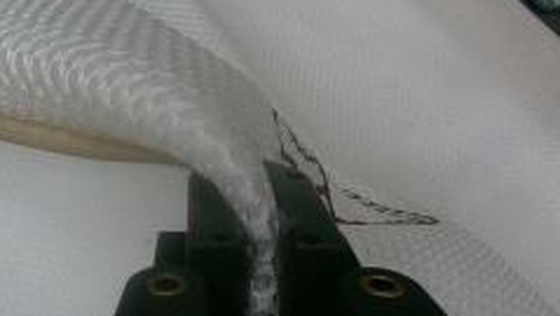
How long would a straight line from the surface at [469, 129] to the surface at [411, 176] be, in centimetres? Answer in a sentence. The distance from the surface at [469, 129] to the surface at [411, 176] is 4.8 centimeters.
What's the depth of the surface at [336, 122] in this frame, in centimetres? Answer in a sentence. Relative to the camera, the surface at [336, 122] sits at a depth of 28.2 centimeters.
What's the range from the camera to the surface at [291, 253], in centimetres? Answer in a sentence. From where the picture was taken, the surface at [291, 253] is about 8.0 centimeters away.
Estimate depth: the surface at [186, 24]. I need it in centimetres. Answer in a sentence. Seen from the camera, the surface at [186, 24] lies at a depth of 28.3 centimeters.
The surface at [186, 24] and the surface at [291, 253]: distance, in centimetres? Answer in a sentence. The real-world distance between the surface at [186, 24] and the surface at [291, 253] is approximately 22.8 centimeters.
